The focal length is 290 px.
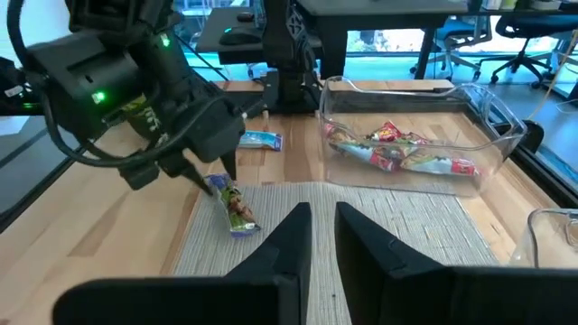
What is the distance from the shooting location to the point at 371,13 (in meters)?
0.804

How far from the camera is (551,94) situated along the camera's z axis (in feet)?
8.915

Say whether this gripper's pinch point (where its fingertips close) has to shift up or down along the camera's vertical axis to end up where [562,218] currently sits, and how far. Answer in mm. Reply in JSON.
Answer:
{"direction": "down", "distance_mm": 28}

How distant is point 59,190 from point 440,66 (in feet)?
11.306

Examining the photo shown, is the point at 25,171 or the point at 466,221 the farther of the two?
the point at 25,171

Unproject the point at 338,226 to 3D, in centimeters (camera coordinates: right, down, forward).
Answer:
(1.5, 2.0, 9.3)

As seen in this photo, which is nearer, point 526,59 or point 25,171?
point 25,171

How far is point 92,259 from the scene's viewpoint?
0.330 m

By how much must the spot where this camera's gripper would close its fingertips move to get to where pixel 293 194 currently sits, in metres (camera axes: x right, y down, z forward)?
(-0.009, 0.026, 0.307)

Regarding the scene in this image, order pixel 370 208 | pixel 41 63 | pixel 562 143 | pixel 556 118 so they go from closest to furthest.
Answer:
pixel 41 63 → pixel 370 208 → pixel 562 143 → pixel 556 118

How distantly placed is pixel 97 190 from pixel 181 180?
11.9 centimetres

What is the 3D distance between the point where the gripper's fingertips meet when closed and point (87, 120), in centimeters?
21.6

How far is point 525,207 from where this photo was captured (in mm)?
390

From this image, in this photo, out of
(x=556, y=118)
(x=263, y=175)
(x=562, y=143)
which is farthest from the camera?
(x=556, y=118)

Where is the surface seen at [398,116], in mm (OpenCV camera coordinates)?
(220, -97, 601)

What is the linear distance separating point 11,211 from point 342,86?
0.597 m

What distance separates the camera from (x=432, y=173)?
0.441 metres

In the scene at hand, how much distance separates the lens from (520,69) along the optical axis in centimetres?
315.8

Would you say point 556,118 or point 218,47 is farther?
point 556,118

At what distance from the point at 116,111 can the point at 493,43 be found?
383.8 cm

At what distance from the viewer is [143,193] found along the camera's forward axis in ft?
1.375

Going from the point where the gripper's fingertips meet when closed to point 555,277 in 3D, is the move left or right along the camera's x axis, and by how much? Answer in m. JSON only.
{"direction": "right", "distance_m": 0.021}

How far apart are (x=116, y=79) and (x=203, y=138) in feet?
0.287

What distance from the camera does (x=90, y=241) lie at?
1.153 ft

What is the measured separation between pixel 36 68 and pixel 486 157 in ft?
1.601

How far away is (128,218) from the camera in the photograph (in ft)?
1.249

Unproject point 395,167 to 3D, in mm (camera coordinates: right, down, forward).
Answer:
(158, 6, 448)
